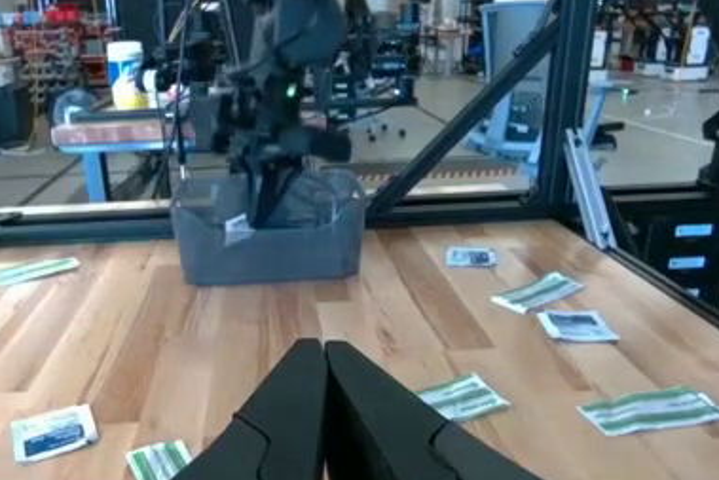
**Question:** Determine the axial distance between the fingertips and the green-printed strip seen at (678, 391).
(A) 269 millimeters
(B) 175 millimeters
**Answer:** A

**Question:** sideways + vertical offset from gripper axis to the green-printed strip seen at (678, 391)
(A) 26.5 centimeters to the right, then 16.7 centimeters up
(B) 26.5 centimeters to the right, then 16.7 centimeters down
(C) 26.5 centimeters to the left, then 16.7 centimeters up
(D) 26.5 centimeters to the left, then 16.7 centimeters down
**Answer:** B

